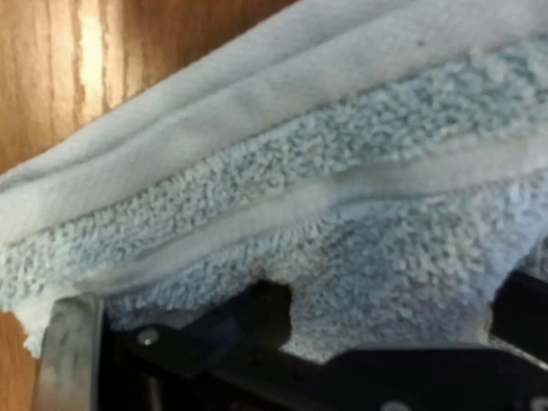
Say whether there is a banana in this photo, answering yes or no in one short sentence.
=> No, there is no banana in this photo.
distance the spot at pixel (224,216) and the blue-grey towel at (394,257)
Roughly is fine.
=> 5 centimeters.
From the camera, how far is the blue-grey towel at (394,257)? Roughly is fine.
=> 11 centimeters.
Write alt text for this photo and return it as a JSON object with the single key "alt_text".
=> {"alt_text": "Close-up of a pale blue-grey towel on a wooden surface, with black and metal gripper parts at the bottom edge."}
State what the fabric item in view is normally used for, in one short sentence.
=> A towel is normally used for drying or wiping things.
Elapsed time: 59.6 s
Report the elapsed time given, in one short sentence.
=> The elapsed time is 59.6 s.
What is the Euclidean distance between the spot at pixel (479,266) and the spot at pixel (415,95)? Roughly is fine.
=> 5 centimeters.
